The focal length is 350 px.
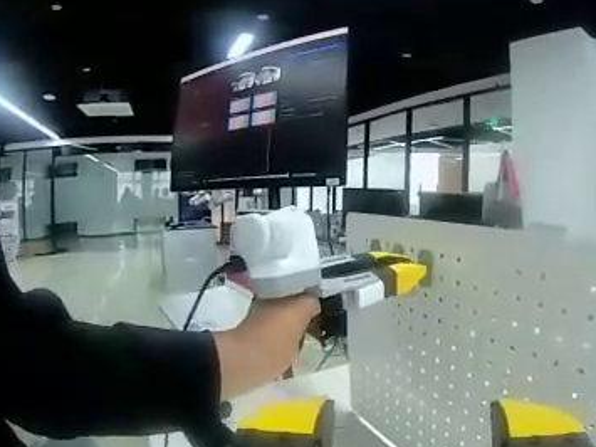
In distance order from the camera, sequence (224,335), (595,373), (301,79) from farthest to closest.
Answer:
(301,79) > (224,335) > (595,373)

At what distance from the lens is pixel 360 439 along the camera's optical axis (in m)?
0.508

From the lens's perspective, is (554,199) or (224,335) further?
(554,199)

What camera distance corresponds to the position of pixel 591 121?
6.072 feet

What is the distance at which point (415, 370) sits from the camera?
0.414 m

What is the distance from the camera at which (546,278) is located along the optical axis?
243mm

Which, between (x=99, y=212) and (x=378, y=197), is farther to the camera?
(x=99, y=212)

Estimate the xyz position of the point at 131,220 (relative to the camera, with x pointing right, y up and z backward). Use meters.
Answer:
(-2.756, 0.058, -5.351)

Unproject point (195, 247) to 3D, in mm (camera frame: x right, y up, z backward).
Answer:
(-1304, -288, -4334)

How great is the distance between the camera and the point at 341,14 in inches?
103.89

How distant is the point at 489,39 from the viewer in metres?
2.577

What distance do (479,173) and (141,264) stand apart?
481.2 cm

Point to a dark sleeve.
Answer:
(99, 377)

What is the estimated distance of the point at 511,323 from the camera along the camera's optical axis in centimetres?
27.9

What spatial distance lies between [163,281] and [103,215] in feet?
5.926

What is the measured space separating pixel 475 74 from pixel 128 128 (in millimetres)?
5265

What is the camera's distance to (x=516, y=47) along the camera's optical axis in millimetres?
2380

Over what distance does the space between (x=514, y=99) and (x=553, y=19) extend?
2.659 ft
